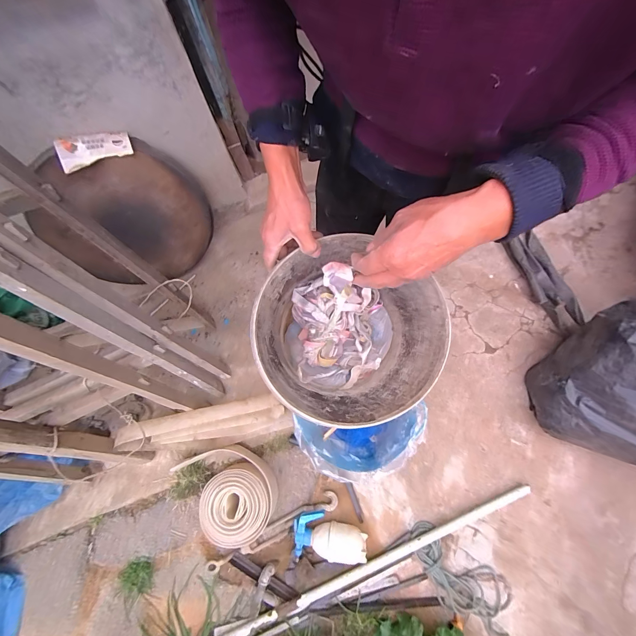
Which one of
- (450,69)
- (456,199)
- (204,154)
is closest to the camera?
(450,69)

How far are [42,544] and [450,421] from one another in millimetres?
1598

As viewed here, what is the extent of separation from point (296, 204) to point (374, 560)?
1229 millimetres

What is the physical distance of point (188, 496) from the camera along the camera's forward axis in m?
1.125

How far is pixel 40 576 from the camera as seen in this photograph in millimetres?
1060

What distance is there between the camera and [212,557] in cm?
106.0

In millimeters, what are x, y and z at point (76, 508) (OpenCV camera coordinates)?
(-902, 712, 1129)

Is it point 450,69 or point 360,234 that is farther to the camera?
point 360,234

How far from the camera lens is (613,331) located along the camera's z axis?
0.944m

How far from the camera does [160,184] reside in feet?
3.346

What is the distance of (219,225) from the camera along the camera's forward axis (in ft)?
4.537

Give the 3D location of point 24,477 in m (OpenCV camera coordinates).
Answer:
(-0.914, 0.497, 0.941)

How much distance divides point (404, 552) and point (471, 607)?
26.5 cm

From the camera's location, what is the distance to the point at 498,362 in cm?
125.0

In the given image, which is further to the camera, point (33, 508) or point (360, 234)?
point (33, 508)

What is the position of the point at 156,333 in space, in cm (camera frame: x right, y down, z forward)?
(-45.4, 4.3, 85.0)

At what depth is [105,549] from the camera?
1.074 metres

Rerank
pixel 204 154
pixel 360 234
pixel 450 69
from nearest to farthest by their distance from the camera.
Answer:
pixel 450 69 → pixel 360 234 → pixel 204 154

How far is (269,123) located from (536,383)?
124.6 cm

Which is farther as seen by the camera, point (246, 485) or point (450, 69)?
point (246, 485)

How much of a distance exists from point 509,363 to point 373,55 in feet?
4.304

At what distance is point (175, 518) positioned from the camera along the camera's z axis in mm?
1100

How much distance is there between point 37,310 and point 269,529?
1.288 m
